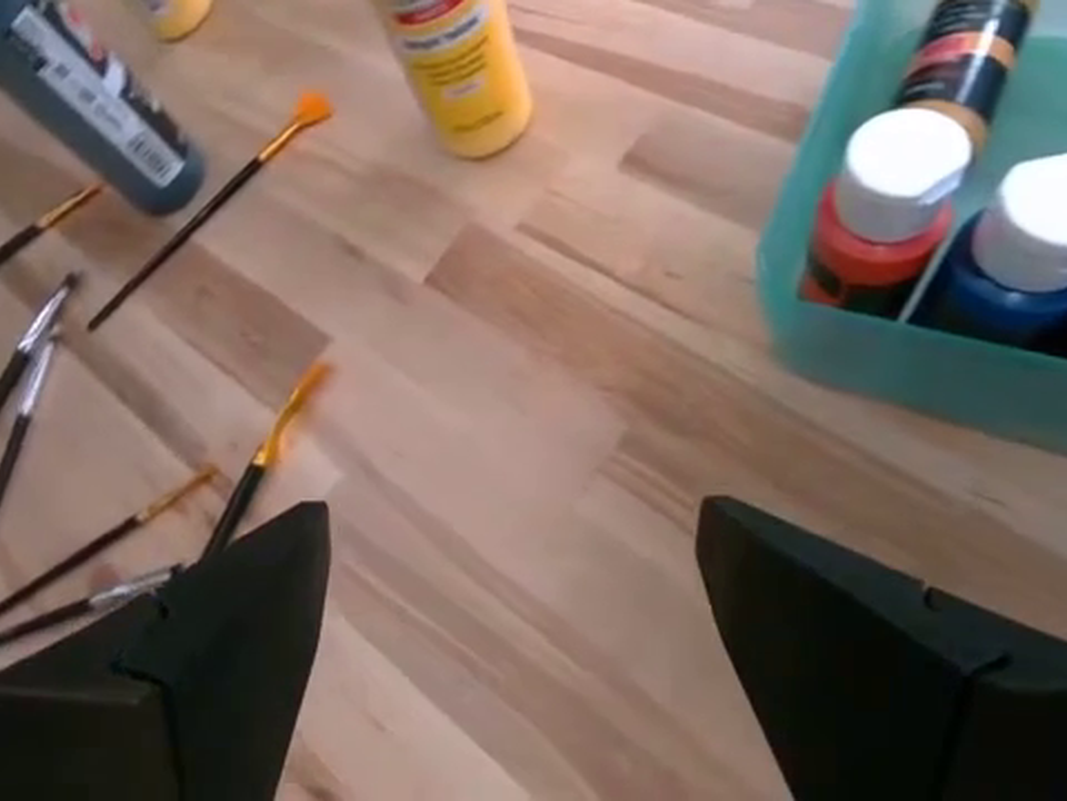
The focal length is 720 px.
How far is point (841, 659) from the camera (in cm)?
7.3
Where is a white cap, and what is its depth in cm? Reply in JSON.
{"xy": [912, 147], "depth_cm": 17.7}
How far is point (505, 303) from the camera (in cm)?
31.4
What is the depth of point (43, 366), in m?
0.383
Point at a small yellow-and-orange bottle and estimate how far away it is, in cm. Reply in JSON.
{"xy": [452, 34], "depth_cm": 27.9}
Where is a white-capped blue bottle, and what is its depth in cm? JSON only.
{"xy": [27, 41], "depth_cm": 29.8}
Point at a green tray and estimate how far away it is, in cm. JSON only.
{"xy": [1059, 403], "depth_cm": 19.9}
